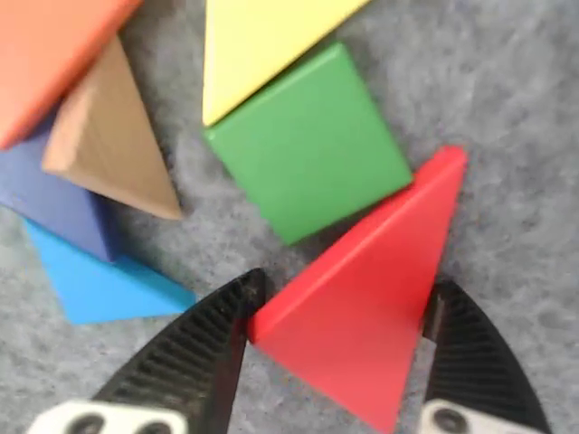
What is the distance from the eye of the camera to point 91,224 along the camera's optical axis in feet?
0.364

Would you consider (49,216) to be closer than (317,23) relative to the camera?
No

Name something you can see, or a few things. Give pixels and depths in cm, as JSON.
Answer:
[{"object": "red triangle", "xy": [363, 307], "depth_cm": 11.5}]

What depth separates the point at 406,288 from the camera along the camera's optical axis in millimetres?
115

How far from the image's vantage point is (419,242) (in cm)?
10.8

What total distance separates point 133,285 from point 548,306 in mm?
124

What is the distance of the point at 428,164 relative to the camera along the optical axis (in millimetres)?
106

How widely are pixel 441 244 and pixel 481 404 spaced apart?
0.042 m

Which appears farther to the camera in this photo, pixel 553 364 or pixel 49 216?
pixel 553 364

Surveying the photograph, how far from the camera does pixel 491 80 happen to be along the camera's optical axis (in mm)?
96

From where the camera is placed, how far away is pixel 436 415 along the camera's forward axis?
75mm

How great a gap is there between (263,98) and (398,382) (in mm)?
99

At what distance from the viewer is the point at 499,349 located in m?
0.090

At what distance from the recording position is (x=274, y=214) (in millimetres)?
107

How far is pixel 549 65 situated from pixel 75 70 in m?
0.107

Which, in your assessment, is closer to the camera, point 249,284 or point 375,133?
point 375,133

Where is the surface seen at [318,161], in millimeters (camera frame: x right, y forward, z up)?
(8, 100, 12)

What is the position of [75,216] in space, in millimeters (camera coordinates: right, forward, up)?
(-56, 110, -1)
